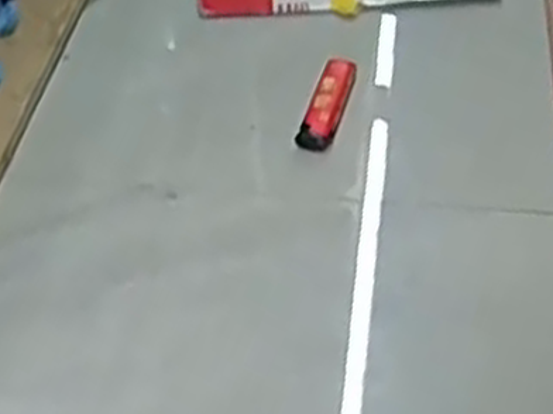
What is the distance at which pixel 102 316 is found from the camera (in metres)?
0.559

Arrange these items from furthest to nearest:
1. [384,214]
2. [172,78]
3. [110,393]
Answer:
[172,78]
[384,214]
[110,393]

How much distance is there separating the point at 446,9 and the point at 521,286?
23.0 centimetres

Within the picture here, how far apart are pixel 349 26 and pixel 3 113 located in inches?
8.94

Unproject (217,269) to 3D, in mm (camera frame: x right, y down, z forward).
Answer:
(-29, 31, 570)

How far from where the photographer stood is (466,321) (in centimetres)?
54.9

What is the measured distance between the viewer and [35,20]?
0.703 metres

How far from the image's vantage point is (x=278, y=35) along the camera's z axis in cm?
71.5

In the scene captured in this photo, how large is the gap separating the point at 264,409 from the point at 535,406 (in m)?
0.124

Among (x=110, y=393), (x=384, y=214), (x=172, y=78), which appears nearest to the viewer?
(x=110, y=393)

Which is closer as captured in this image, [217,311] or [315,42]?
[217,311]

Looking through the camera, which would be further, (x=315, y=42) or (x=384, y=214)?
(x=315, y=42)

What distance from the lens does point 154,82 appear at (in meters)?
0.684

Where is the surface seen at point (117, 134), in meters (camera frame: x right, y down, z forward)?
(-0.091, -0.042, 0.644)

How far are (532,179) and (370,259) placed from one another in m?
0.112

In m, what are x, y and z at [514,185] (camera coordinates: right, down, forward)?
(0.130, -0.012, 0.604)

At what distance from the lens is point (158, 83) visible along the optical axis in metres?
0.685

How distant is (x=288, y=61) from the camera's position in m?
0.695

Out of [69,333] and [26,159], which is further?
[26,159]

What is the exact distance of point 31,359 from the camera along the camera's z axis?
53.9cm

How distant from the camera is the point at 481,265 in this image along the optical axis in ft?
1.882

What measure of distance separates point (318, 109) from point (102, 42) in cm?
15.9
